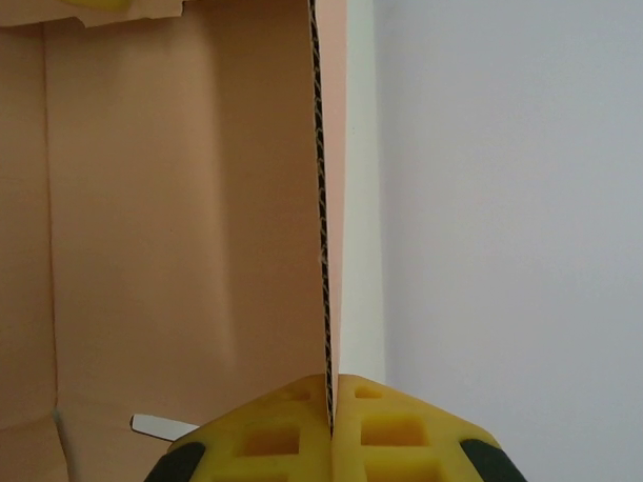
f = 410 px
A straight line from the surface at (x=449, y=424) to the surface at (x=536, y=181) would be 427 mm long.
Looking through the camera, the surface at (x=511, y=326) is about 455 mm away.
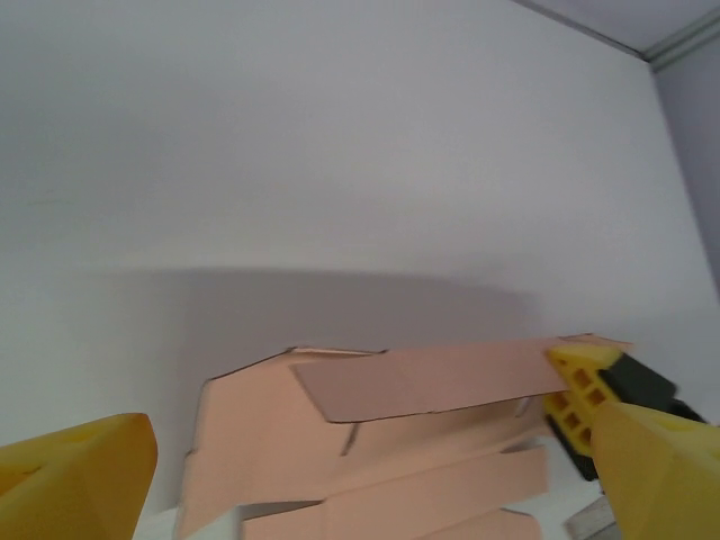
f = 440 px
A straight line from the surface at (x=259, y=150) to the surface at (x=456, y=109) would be 206 mm long.
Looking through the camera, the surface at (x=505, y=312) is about 376 mm away.
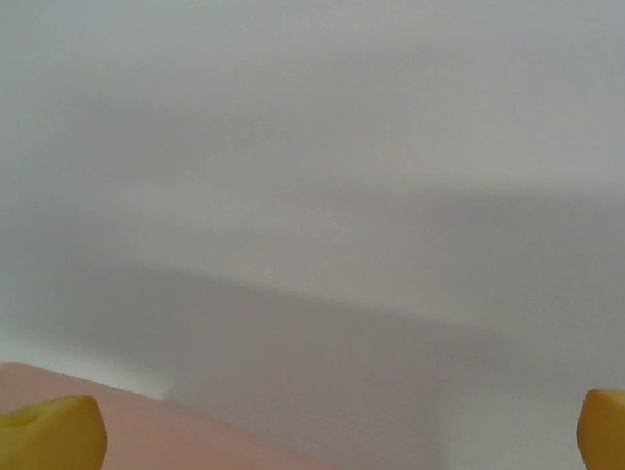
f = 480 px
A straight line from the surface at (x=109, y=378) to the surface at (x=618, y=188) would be 294 mm long.
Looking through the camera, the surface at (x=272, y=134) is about 324 mm away.
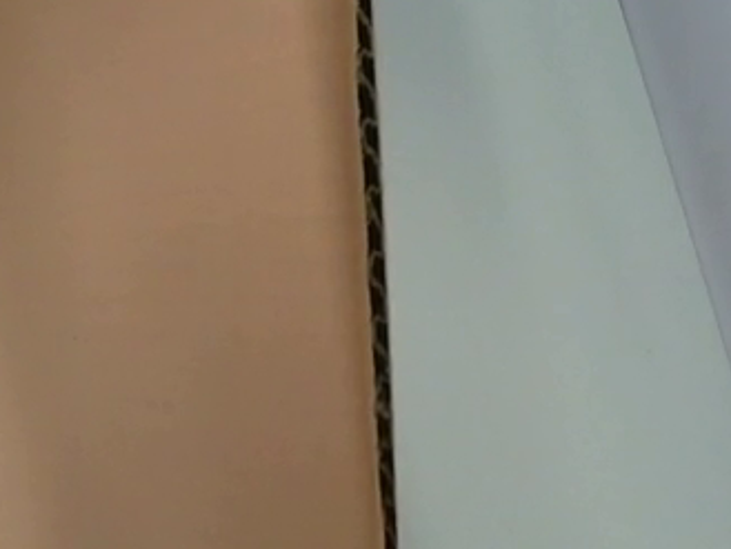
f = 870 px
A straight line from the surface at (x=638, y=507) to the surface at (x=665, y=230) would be 165 mm long.
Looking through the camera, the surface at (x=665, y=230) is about 468 mm away.
